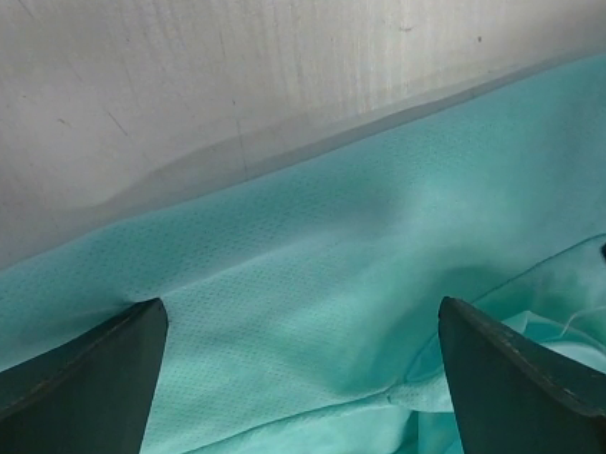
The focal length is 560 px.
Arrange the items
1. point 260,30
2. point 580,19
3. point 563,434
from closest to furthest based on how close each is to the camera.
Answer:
point 563,434 < point 260,30 < point 580,19

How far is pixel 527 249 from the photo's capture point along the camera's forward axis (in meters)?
0.200

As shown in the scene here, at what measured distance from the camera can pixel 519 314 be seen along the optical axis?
0.691 feet

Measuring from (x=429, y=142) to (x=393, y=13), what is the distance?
0.125 feet

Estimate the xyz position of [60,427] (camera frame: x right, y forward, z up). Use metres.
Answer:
(-0.038, 0.087, -0.031)

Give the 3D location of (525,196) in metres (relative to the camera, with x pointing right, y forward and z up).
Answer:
(0.071, 0.183, 0.009)

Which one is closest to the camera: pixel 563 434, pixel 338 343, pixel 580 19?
pixel 563 434

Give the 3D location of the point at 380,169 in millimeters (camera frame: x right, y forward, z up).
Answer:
(20, 150, 15)

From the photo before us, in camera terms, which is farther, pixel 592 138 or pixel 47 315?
pixel 592 138

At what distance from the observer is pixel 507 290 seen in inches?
8.12

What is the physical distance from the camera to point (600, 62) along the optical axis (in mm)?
168

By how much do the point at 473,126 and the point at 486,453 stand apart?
0.286ft

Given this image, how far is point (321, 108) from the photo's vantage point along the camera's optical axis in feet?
0.438

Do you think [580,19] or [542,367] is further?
[580,19]

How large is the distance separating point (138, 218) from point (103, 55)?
38 mm

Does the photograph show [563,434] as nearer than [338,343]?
Yes

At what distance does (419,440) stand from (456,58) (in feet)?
0.521

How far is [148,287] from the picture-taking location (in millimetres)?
136

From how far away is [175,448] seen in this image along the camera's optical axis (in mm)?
171

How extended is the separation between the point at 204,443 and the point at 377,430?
72 mm

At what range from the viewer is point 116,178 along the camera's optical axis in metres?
0.122

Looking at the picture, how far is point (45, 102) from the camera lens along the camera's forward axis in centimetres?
10.7

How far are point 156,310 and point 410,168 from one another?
0.249ft
